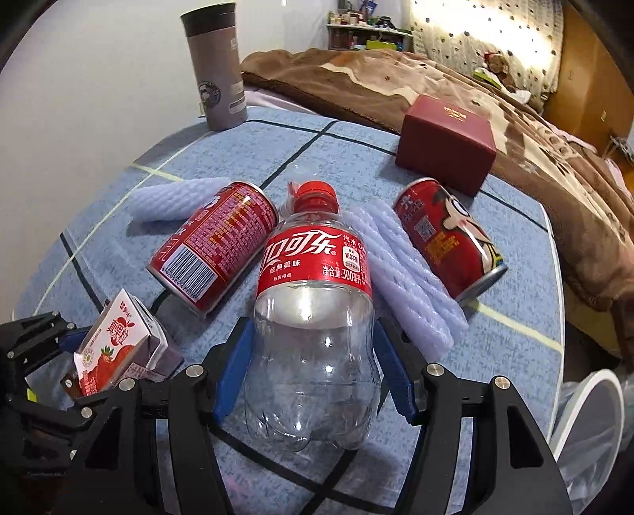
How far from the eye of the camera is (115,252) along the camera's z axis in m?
0.183

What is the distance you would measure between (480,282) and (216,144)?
0.322 m

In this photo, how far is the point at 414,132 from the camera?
0.199 m

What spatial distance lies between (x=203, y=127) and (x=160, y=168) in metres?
0.113

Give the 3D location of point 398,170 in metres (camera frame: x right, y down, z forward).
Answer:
(0.093, -0.099, 0.236)

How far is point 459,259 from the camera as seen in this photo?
0.407 feet

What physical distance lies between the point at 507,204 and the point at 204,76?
0.415m

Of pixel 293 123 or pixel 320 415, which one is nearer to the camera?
pixel 320 415

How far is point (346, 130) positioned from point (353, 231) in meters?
0.225

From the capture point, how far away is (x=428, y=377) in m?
0.068

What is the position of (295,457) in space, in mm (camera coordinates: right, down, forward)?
(-9, 106, 103)

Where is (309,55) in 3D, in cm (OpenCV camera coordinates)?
(-0.6, -68.7, 58.8)

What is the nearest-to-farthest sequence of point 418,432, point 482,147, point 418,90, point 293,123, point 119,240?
point 418,432
point 482,147
point 119,240
point 293,123
point 418,90

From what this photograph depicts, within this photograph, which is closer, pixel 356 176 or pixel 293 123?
pixel 356 176

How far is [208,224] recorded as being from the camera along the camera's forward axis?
13.2 centimetres

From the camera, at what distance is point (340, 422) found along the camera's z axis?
78mm

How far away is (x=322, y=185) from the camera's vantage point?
0.530ft

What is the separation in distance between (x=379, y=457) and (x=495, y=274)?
0.405ft

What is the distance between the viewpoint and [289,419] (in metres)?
0.081

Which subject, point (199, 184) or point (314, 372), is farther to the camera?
point (199, 184)

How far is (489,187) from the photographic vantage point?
0.746 feet

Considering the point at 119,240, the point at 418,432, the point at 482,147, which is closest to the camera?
the point at 418,432

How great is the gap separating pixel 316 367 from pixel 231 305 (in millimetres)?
91
